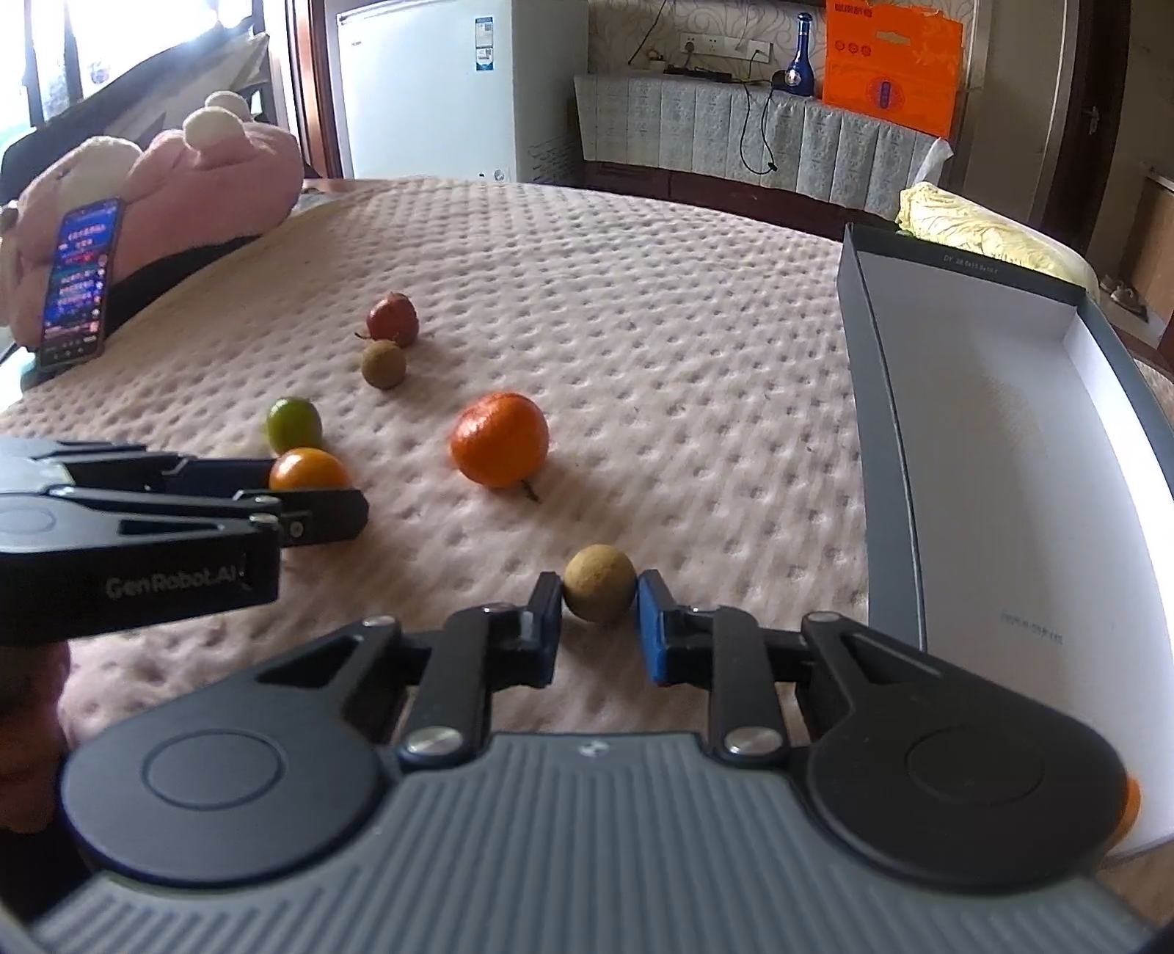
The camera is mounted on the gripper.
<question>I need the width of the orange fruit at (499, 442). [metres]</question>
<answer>0.039</answer>
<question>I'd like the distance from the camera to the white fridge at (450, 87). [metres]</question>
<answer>1.528</answer>
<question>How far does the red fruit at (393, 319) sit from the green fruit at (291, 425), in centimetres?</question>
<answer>9.4</answer>
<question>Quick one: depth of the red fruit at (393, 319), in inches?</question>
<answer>11.1</answer>
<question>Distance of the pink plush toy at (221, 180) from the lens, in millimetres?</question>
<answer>372</answer>
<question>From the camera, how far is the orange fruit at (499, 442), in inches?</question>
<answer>7.9</answer>
